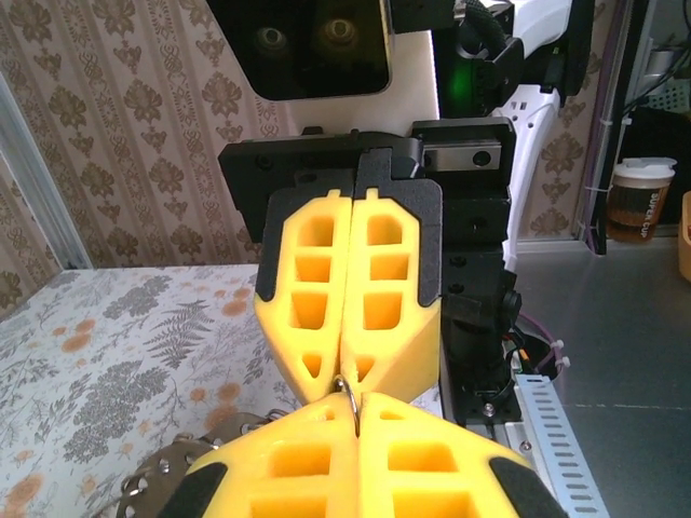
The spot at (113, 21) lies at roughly 0.654 m from the camera.
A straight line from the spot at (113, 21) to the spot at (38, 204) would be 0.387 m long.
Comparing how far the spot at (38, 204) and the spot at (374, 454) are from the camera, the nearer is the spot at (374, 454).
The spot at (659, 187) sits 0.678 m from the camera.
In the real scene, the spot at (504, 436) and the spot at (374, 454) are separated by 0.436 m, point to point.
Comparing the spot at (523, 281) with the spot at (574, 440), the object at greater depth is the spot at (523, 281).
